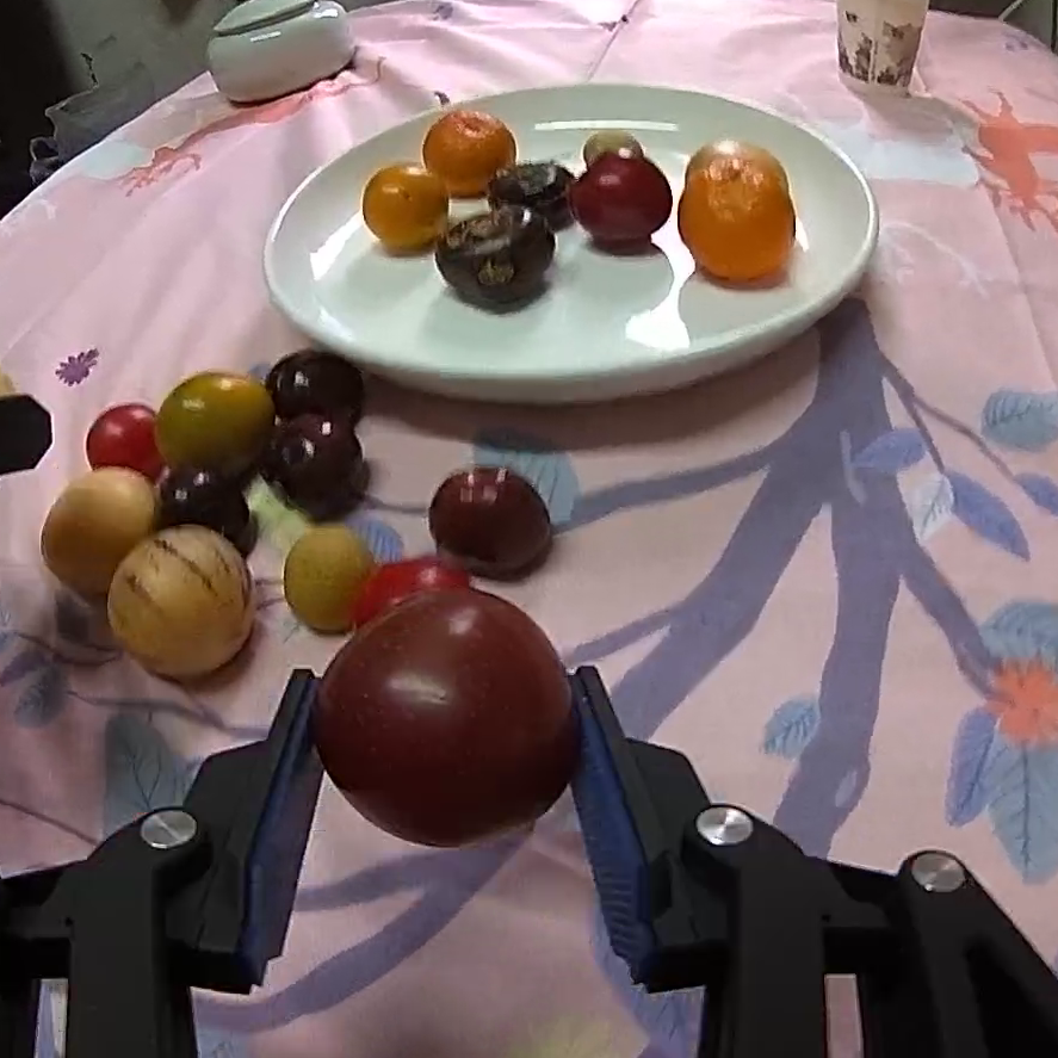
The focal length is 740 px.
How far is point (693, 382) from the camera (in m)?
0.21
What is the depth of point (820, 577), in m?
0.18
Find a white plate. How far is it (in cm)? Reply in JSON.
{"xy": [341, 284], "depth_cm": 30.1}
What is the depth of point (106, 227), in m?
0.44
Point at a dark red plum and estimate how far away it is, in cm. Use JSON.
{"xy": [446, 716], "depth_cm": 9.9}
